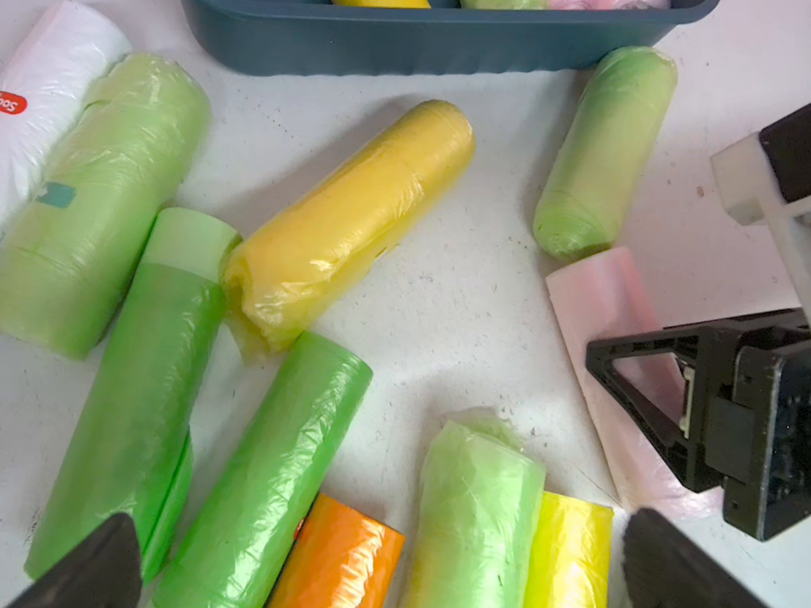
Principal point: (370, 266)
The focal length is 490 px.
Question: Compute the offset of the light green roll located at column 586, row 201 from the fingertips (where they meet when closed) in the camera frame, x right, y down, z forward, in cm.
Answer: 11.9, -8.4, 18.5

